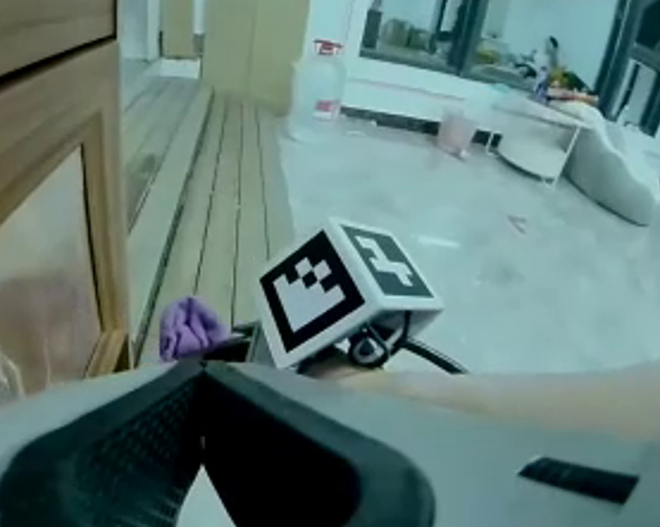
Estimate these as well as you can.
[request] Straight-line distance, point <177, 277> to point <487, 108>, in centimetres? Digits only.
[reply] 247.7
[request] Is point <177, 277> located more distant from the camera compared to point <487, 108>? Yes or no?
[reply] no
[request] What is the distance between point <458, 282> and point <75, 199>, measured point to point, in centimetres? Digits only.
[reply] 127.0
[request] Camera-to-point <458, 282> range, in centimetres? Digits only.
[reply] 129.5
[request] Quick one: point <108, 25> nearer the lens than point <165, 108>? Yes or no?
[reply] yes
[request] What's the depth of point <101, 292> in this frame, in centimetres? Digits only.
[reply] 24.1
